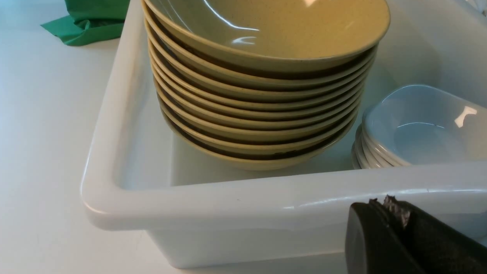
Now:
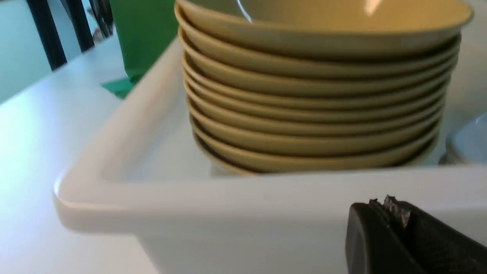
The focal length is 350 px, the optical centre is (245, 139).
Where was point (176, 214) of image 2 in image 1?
[177, 211]
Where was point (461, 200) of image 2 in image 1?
[358, 190]
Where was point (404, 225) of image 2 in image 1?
on the gripper
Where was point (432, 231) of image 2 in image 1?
on the gripper
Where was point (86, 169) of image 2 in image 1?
[94, 172]
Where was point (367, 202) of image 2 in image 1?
on the gripper
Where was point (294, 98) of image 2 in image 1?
[251, 102]
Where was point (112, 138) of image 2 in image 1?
[103, 136]
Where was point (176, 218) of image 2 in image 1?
[177, 214]
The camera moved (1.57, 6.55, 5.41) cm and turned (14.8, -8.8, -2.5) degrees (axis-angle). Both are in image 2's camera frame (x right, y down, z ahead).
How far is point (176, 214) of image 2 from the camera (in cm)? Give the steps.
Match in image 1: (177, 211)
Lens distortion: small
Corrected for the turn = (177, 211) rotated by (-14.8, 8.8, 2.5) degrees = (223, 308)
Shift in y = 308 − 214 = 94 px
Pixels from centre = 308 − 139 = 169 px
Depth = (focal length × move down − pixels from centre × move ahead) / shift = (350 × 6.55 − 169 × 5.41) / 94 = (2292.5 − 914.29) / 94 = 1378.21 / 94 = 14.7 cm
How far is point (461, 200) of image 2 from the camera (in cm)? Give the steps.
Match in image 1: (358, 190)
Lens distortion: small
Corrected for the turn = (358, 190) rotated by (-14.8, 8.8, 2.5) degrees = (429, 303)
Shift in y = 303 − 200 = 103 px
Pixels from centre = 303 − 139 = 164 px
Depth = (focal length × move down − pixels from centre × move ahead) / shift = (350 × 6.55 − 164 × 5.41) / 103 = (2292.5 − 887.24) / 103 = 1405.26 / 103 = 13.6 cm
